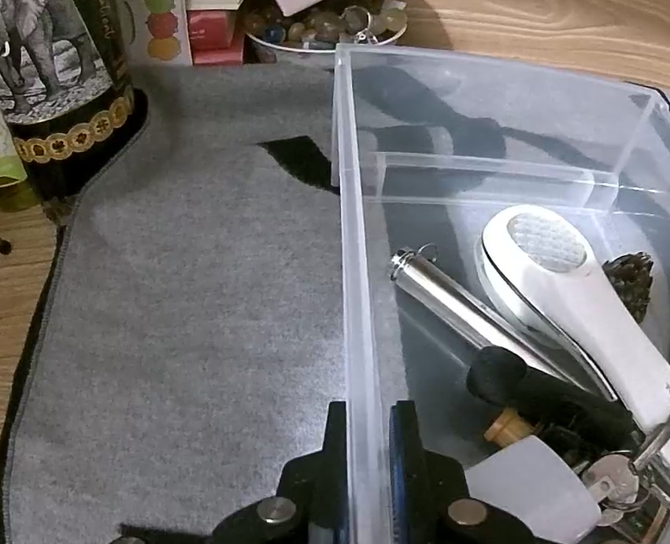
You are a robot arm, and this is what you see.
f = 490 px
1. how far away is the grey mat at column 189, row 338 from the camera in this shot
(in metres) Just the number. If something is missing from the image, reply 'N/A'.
0.186
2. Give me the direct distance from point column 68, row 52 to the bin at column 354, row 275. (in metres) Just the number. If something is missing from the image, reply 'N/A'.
0.157
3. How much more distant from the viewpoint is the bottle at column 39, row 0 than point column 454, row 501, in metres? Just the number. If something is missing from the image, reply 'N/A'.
0.065
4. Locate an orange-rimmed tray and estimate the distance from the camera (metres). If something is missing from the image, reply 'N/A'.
N/A
